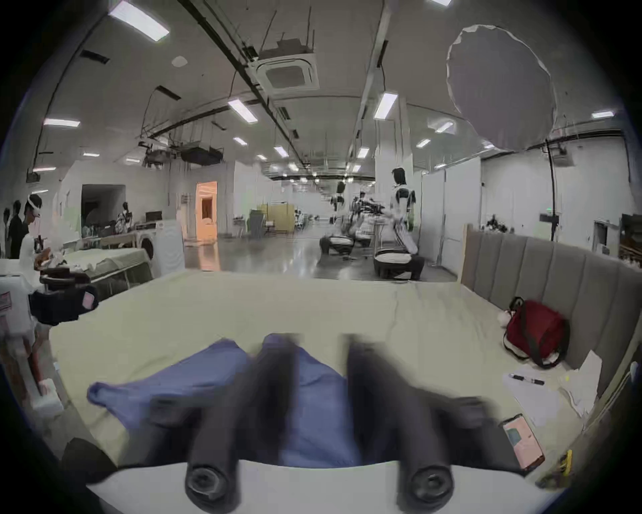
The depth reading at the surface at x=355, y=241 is 190.2 inches.
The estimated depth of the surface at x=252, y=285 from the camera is 38.4 inches.
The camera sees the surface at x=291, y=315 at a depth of 27.3 inches.
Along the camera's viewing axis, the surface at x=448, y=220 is 107.1 inches out.
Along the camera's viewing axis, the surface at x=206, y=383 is 12.6 inches out.
